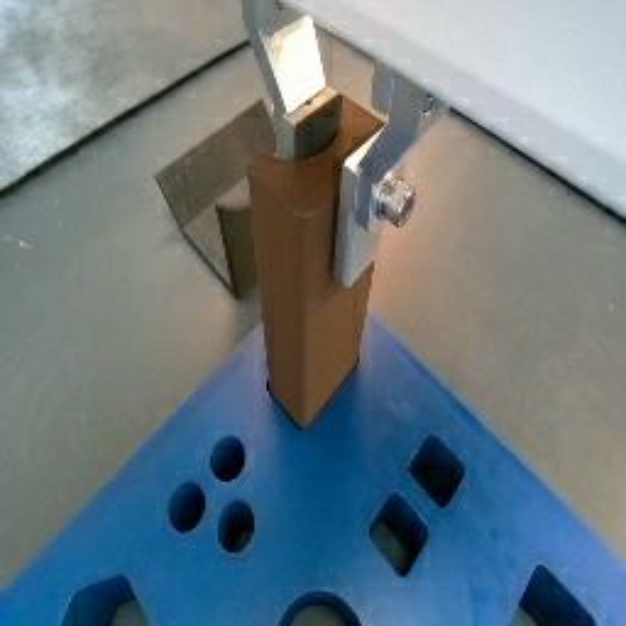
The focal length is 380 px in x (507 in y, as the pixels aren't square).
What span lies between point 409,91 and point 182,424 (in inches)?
6.76

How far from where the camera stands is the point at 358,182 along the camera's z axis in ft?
0.381

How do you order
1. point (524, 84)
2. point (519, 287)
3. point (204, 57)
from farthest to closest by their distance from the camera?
point (204, 57) > point (519, 287) > point (524, 84)

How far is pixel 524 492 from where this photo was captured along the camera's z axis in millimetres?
192

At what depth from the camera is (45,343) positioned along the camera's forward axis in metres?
0.291

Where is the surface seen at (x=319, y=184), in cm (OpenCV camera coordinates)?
(0.4, -3.2, 12.5)

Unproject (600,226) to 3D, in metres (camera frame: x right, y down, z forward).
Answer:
(0.265, -0.060, 0.340)

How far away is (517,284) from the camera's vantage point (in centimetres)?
31.2

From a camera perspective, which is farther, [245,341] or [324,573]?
[245,341]

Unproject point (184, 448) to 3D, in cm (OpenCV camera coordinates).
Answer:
(-6.5, 5.3, 20.4)

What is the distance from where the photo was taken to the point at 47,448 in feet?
0.836

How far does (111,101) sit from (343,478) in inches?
15.30

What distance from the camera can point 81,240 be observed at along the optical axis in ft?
1.107

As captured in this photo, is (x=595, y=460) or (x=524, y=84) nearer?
(x=524, y=84)

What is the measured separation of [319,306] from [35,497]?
0.715 feet

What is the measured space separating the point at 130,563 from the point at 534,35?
0.207 metres

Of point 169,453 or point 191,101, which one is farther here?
point 191,101

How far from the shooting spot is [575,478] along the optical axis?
0.244 meters

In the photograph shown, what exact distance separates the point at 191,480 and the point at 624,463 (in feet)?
0.892

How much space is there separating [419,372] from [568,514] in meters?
0.088

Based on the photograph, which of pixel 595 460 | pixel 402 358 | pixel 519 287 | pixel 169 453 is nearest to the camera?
pixel 169 453

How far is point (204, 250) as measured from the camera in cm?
32.6

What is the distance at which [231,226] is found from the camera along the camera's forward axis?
0.260 meters
